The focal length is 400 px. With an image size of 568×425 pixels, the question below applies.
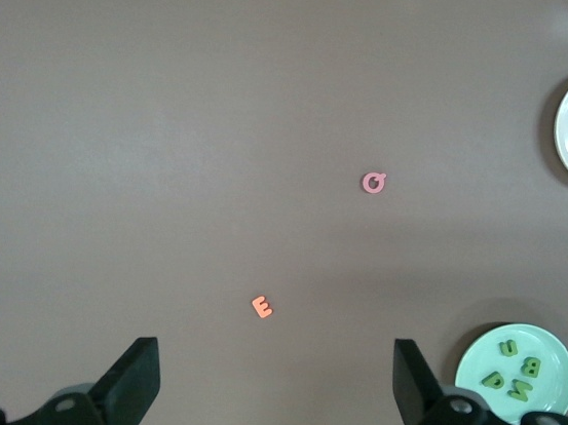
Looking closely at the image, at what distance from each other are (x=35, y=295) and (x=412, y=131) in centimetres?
63.9

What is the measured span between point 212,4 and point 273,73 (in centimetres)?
13.8

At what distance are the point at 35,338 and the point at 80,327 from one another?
0.071m

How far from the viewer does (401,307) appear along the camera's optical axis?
2.084 feet

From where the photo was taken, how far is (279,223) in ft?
2.051

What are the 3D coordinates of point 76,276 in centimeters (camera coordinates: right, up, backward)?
(-32.0, -9.9, -62.6)

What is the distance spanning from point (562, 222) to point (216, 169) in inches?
22.33

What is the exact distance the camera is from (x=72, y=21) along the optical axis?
1.978ft

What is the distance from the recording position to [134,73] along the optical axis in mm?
608

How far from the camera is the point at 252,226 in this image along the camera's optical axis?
0.625 m

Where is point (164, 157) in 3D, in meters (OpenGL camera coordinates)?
(-0.182, 0.084, -0.617)

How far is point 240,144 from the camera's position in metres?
0.617

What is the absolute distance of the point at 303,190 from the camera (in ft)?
2.042

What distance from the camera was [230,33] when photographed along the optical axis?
606 mm

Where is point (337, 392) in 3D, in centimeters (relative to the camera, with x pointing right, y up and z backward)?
(8.7, -29.3, -64.3)

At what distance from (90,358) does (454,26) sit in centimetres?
77.5

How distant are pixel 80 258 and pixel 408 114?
0.556 metres

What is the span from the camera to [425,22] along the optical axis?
1.998ft
